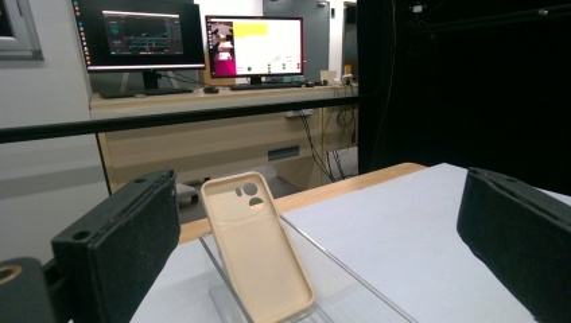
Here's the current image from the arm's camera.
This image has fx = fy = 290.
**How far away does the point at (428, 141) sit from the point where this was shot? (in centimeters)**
150.9 cm

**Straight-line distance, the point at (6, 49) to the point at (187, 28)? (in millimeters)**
859 mm

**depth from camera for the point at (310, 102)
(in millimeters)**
1348 mm

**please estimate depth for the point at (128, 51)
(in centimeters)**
153.9 cm

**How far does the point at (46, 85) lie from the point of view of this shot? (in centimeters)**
107.1 cm

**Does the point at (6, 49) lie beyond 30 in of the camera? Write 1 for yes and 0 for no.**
1

